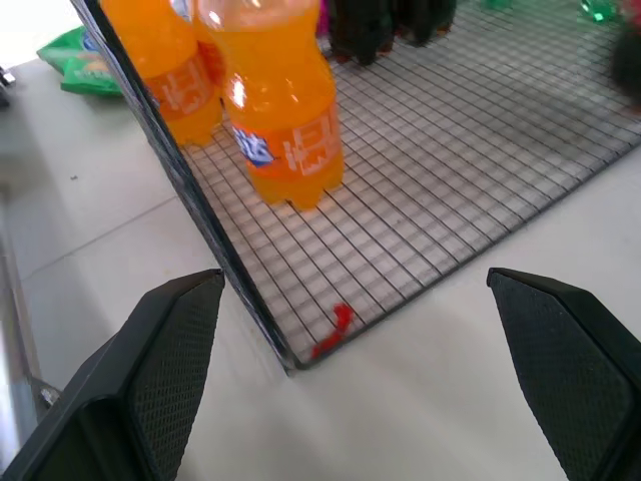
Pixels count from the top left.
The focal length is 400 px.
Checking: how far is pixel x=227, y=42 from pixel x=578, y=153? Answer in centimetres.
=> 22.6 centimetres
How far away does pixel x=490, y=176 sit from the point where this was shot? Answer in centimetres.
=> 25.3 centimetres
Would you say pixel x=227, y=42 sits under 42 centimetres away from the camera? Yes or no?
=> Yes
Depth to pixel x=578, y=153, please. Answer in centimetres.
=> 25.4 centimetres
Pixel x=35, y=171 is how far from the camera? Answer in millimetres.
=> 322 millimetres
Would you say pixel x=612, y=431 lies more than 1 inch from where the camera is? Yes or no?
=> Yes
